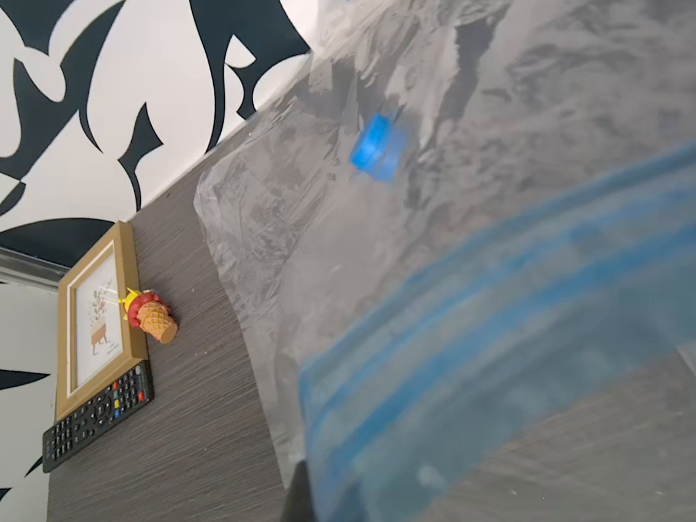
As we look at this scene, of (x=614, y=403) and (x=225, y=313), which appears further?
(x=225, y=313)

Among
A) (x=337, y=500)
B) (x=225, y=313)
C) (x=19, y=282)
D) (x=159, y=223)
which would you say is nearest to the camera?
(x=337, y=500)

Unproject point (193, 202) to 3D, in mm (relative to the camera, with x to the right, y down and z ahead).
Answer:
(-188, -67, 483)

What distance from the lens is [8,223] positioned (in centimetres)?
53.5

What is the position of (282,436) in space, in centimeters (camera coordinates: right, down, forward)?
(-5.2, 12.8, 32.0)

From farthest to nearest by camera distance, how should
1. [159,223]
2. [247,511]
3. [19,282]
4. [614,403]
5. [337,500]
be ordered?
[19,282], [159,223], [247,511], [614,403], [337,500]

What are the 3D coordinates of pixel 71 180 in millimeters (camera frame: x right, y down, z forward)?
(-367, -100, 513)

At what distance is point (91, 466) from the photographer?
43.4 cm

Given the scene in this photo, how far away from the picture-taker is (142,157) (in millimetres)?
522

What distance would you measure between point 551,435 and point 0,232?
2.244 feet

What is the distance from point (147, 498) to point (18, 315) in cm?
39.3

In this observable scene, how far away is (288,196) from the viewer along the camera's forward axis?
1.288 ft

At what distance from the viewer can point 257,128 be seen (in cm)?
46.3

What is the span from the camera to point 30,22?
14.45 inches

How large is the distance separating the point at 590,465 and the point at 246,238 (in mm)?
313

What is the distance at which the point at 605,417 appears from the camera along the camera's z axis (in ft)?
0.77

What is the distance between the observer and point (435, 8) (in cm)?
37.4

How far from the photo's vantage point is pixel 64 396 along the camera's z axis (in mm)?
460

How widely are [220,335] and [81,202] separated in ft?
1.07

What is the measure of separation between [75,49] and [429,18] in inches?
13.91

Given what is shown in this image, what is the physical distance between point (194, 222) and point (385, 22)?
11.34 inches

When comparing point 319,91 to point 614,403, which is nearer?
point 614,403

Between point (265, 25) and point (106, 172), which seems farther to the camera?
point (106, 172)
